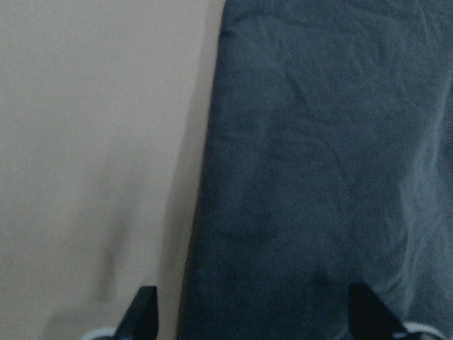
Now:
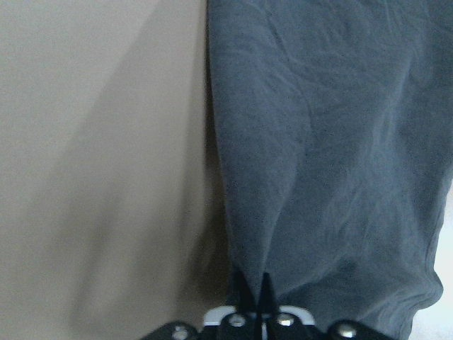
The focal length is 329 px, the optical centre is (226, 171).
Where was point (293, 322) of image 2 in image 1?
out of view
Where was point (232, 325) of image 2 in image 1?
out of view
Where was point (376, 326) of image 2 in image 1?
out of view
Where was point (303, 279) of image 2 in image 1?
out of view
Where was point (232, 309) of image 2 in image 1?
out of view
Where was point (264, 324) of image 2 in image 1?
out of view
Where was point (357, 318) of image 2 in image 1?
out of view
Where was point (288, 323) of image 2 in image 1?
out of view
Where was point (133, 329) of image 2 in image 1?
out of view
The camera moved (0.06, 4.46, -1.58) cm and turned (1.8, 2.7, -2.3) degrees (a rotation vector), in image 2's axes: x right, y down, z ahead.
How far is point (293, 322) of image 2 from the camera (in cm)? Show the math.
Match in image 1: out of view, so can't triangulate
Depth ≈ 11.0 cm
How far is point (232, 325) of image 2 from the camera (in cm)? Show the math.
Match in image 1: out of view, so can't triangulate
Depth ≈ 10.8 cm
